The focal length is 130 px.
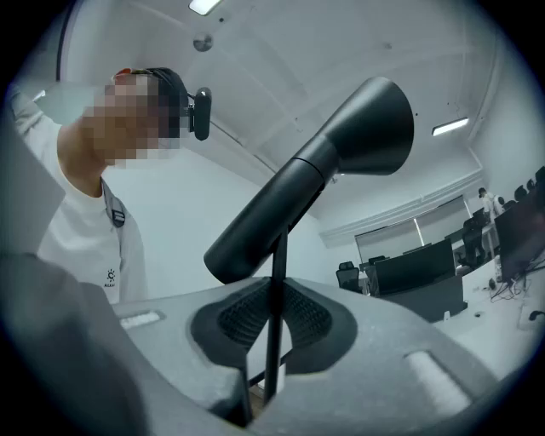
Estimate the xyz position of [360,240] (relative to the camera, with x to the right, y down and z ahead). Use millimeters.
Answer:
(2594, 750, 3377)

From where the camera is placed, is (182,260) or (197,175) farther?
(197,175)

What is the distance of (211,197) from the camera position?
1.278 metres

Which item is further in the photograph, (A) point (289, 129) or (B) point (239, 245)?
(A) point (289, 129)

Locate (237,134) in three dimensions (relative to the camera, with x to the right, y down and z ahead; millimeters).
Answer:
(-733, -1620, 2291)

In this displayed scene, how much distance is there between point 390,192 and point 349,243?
181.1cm

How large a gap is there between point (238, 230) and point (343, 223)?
3.774 m

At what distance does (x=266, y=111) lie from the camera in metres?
1.908

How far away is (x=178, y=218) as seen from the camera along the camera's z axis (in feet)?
2.989

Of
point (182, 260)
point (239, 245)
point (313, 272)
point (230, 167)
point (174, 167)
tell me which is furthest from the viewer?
point (313, 272)

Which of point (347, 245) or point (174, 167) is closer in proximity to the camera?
point (174, 167)

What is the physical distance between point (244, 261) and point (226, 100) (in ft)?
8.719

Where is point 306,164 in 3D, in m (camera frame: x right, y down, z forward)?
(0.032, -0.050, 0.120)

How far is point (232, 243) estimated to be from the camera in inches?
4.42

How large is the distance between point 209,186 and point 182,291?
1.032 metres

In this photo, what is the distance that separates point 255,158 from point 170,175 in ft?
6.043

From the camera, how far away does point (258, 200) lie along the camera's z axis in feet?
0.390

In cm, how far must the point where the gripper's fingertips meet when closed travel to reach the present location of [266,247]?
2.6

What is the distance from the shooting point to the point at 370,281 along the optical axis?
2.052 meters

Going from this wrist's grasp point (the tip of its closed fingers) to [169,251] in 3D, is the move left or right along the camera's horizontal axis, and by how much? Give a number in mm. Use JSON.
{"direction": "left", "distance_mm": 739}

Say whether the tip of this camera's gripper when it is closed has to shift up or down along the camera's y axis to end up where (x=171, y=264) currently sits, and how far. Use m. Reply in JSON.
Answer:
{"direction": "down", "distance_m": 0.293}

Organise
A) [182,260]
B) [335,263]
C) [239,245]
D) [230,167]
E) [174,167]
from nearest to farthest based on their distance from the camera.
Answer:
1. [239,245]
2. [182,260]
3. [174,167]
4. [230,167]
5. [335,263]

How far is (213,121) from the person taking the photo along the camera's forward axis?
187.5cm

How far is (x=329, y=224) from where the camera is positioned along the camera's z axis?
357.7 cm

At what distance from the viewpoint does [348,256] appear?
10.618 ft

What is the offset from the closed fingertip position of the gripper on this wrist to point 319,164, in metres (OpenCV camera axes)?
(0.054, -0.104, 0.015)

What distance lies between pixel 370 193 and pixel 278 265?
402.1 cm
